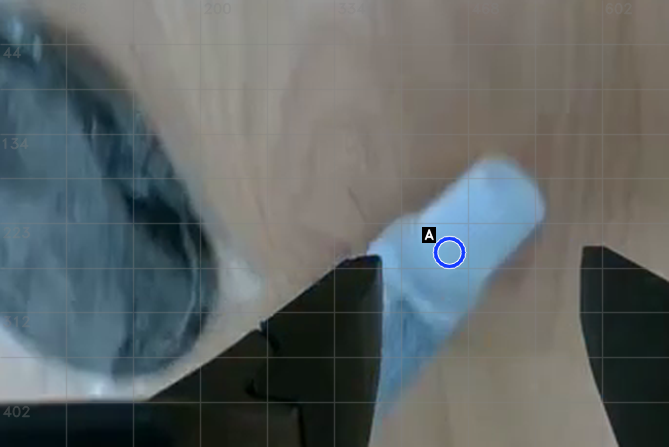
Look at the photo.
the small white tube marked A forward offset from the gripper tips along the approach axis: 0.6 inches
